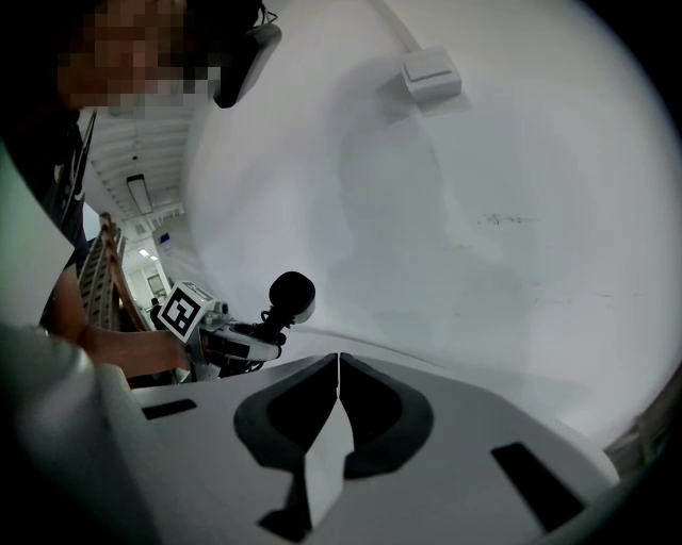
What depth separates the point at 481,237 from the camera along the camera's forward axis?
22.3cm

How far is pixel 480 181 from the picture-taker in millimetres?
194

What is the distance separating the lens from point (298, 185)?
0.421 m

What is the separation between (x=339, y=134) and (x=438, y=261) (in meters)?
0.349

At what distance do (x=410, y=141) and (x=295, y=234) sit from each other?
0.405m

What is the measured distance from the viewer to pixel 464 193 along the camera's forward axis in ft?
0.715

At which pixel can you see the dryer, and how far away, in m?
(291, 293), 0.254 m

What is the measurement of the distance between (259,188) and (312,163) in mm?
288

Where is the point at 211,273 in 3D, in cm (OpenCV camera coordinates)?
(-141.7, 0.4, 147.1)

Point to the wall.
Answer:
(490, 160)

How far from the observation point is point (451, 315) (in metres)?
0.299

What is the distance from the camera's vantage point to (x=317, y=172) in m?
0.372

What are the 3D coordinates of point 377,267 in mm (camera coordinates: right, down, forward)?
(85, -12, 377)

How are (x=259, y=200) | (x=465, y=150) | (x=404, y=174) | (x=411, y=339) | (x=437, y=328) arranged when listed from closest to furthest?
(x=465, y=150), (x=404, y=174), (x=437, y=328), (x=411, y=339), (x=259, y=200)

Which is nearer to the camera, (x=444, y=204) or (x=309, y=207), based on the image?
(x=444, y=204)

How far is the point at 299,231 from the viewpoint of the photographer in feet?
1.598

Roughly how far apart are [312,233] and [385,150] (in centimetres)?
28.6

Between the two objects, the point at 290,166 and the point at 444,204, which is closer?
the point at 444,204

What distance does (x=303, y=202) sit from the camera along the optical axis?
43.7cm
